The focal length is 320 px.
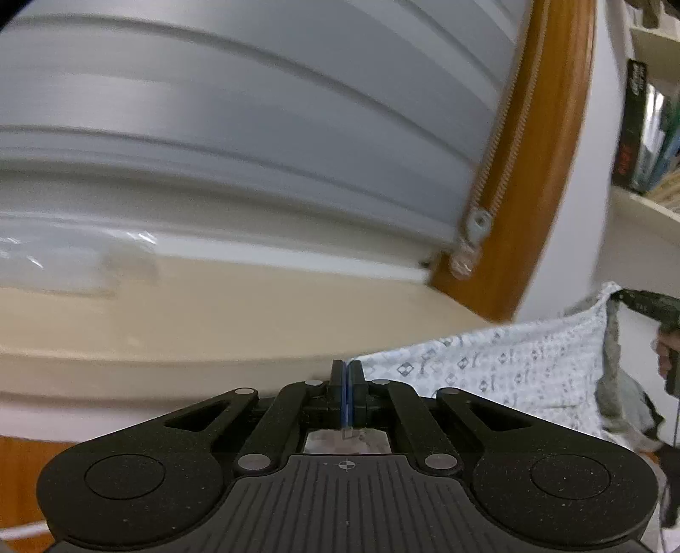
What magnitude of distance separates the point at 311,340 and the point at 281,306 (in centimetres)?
4.4

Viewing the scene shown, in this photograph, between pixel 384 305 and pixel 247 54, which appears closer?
pixel 247 54

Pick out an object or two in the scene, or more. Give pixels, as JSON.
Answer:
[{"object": "shirt", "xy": [502, 374]}]

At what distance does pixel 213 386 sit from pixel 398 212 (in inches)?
9.83

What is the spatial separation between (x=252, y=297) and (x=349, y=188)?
0.136 meters

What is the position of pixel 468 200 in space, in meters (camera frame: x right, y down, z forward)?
(0.154, -0.113, 0.372)

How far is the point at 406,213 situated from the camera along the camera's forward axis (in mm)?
332

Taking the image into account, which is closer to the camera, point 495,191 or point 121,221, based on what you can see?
point 121,221

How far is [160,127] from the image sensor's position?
180 mm

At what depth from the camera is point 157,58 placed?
152mm

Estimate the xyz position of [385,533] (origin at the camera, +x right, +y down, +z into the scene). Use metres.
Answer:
(0.006, 0.038, 0.038)

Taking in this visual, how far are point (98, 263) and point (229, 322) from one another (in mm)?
103

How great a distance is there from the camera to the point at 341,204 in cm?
28.7

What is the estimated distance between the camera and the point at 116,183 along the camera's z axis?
187mm

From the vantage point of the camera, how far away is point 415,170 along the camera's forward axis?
317mm

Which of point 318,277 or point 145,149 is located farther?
point 318,277

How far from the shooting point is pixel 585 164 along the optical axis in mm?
435

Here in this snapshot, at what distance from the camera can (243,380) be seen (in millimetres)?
172
